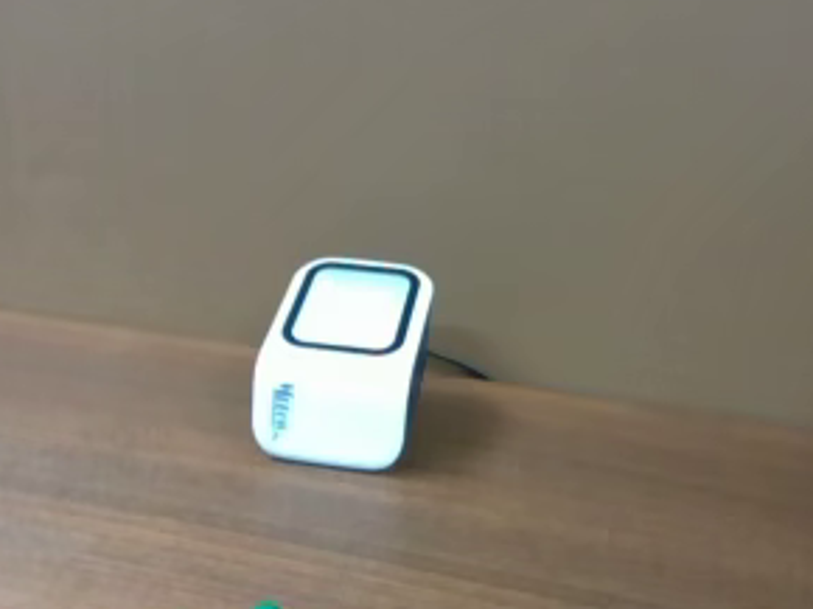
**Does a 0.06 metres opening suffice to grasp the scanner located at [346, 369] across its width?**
Nope

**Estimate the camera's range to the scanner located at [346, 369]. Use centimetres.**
50.7 centimetres

